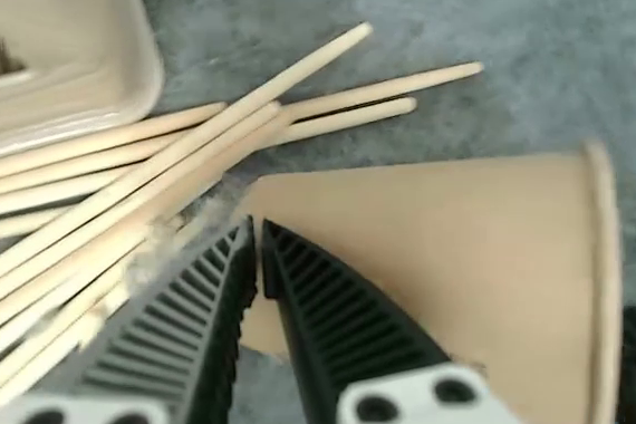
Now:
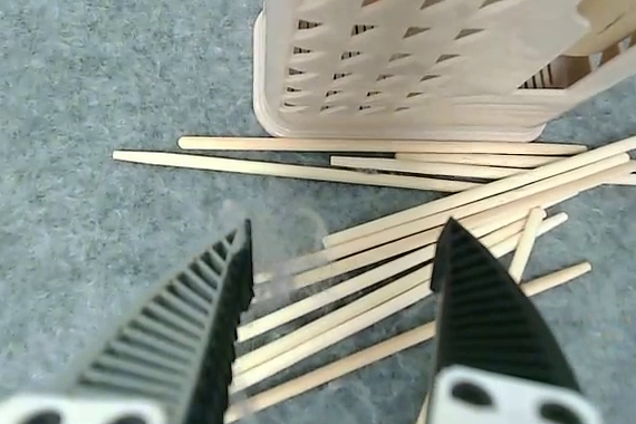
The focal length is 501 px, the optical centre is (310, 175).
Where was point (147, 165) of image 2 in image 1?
out of view
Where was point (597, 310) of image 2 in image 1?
hidden
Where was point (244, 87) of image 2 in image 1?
out of view
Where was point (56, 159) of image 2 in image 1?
out of view
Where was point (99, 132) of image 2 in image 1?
out of view
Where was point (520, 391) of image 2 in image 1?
on the gripper
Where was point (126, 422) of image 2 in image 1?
on the gripper
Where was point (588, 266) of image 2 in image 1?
hidden
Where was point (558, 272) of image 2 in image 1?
hidden
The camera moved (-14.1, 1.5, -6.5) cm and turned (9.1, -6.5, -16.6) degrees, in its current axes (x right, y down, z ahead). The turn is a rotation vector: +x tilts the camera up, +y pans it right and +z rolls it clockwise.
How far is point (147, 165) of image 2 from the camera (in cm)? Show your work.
In image 1: out of view, so can't triangulate
Estimated depth ≈ 21.0 cm
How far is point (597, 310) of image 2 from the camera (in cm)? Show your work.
In image 1: hidden, so can't triangulate
Estimated depth ≈ 20.4 cm
